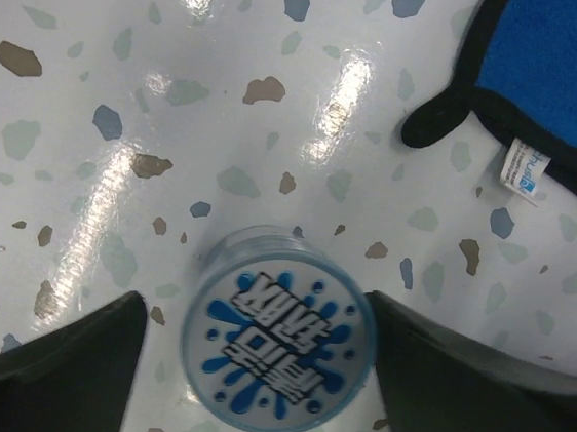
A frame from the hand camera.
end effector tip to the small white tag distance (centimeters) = 14.8
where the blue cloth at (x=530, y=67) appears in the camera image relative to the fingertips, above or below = above
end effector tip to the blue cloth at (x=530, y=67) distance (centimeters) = 16.5
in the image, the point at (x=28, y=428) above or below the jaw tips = below
